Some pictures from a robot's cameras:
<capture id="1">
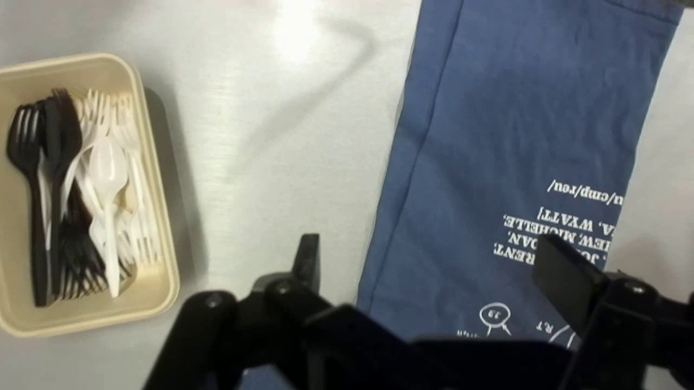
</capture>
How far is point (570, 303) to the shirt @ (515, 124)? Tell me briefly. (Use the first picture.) Straight line: 29 centimetres.
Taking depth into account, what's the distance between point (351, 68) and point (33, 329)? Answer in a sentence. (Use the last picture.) It's about 36 centimetres.
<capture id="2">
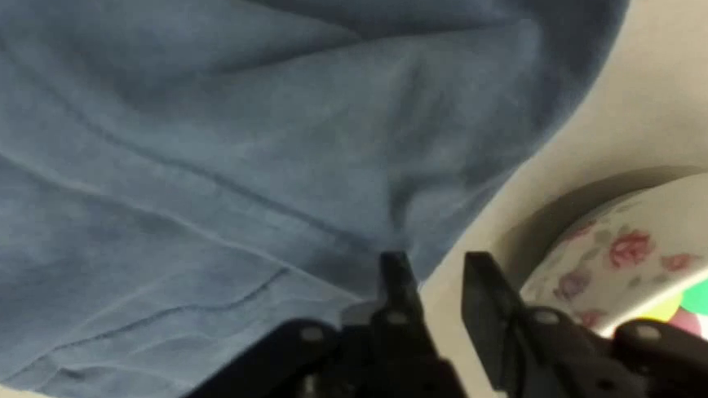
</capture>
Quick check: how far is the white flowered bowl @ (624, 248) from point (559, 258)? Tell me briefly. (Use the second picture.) Close to 3 centimetres.
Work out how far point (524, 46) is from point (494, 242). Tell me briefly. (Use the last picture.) Looks like 10 centimetres.
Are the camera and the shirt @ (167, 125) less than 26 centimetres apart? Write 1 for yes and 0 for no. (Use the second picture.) 1
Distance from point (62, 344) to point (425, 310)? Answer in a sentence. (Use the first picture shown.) That's roughly 35 centimetres.
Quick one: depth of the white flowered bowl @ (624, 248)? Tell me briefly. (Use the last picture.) Roughly 20 centimetres from the viewpoint.
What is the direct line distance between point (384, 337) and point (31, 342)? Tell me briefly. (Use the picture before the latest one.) ~44 centimetres
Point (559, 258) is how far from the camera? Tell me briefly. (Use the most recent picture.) About 22 centimetres from the camera.
